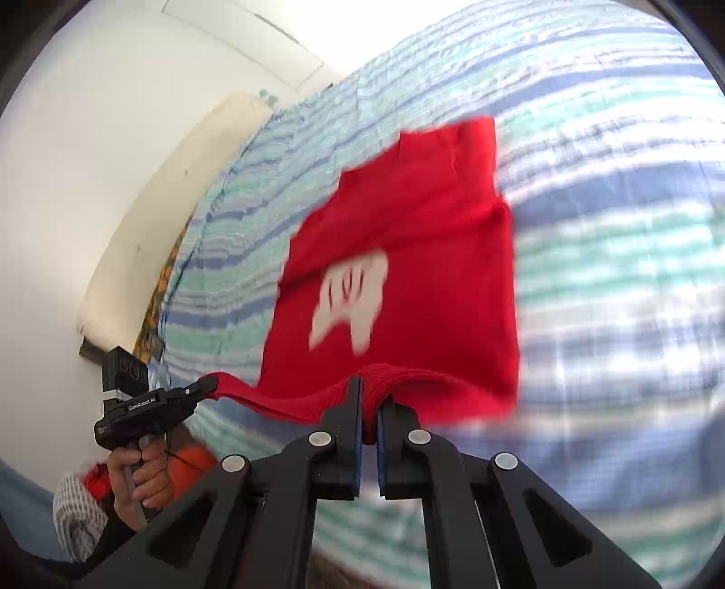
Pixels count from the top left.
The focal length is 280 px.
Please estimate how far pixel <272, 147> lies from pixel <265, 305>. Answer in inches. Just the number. 38.5
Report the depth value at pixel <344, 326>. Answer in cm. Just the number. 28.0
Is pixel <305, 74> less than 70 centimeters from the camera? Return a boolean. false
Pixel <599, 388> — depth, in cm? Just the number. 10.5
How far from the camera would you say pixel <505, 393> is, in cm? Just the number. 14.5
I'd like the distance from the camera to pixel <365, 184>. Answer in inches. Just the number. 15.0
